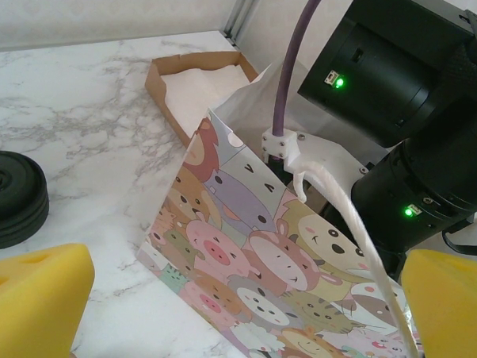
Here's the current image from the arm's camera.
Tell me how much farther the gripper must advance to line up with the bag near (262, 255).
3.7 inches
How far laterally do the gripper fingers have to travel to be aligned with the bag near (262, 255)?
right 0.4 inches
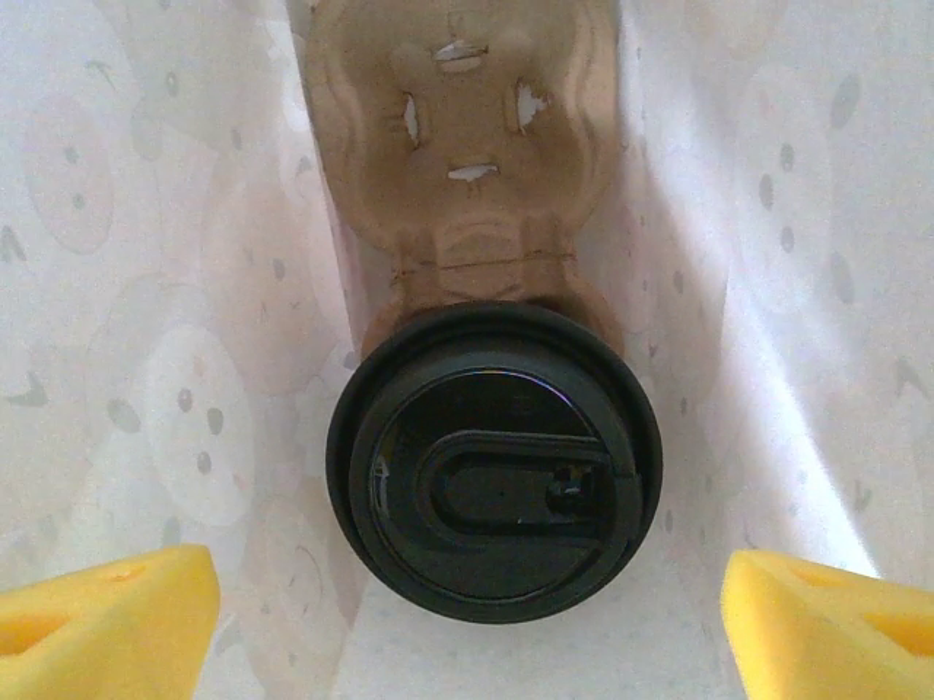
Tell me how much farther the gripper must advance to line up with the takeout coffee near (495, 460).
1.7 inches
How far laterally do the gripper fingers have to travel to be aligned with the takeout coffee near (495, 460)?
right 0.2 inches
